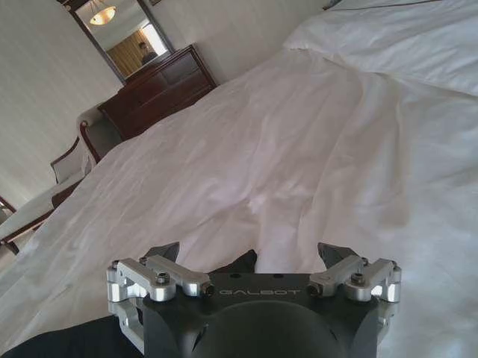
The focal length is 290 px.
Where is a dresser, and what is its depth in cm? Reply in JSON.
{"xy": [169, 85], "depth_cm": 293.3}
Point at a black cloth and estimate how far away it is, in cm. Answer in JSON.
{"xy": [98, 338], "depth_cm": 36.1}
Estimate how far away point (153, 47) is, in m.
3.167
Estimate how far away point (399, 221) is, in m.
0.264
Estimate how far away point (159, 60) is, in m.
3.231
